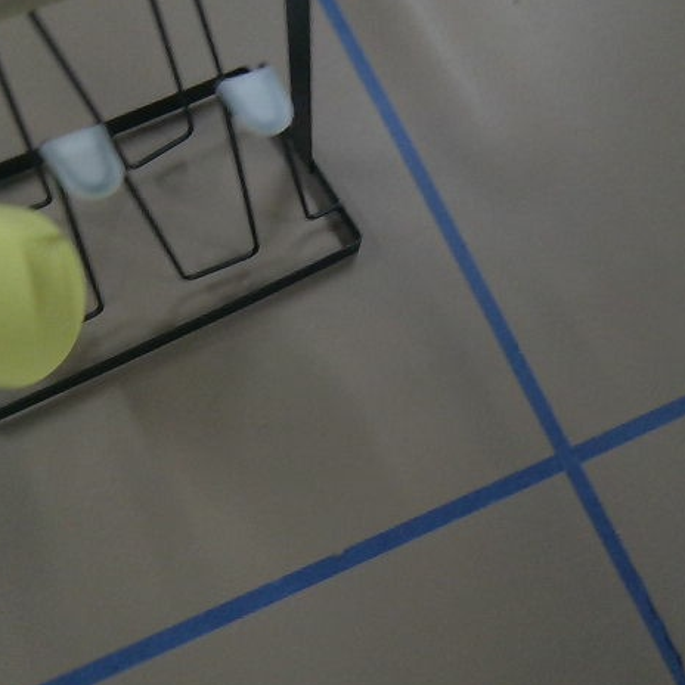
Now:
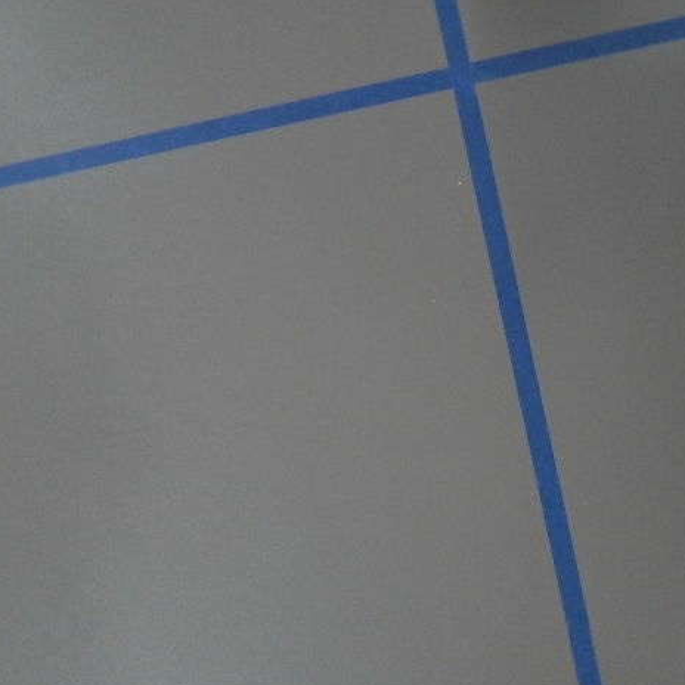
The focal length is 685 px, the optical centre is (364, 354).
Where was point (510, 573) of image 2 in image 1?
out of view
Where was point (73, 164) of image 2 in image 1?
out of view
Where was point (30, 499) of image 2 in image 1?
out of view
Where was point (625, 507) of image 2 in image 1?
out of view
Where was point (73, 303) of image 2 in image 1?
out of view
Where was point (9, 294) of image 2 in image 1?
out of view
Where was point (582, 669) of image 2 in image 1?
out of view
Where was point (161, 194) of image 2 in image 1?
out of view
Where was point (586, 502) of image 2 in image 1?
out of view
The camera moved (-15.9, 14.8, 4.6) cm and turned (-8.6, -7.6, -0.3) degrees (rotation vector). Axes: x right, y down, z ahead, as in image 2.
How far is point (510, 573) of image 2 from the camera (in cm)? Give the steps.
In image 1: out of view, so can't triangulate
Depth by eye ≈ 31.5 cm
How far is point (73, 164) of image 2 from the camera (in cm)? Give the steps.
In image 1: out of view, so can't triangulate
Depth by eye ≈ 32.1 cm
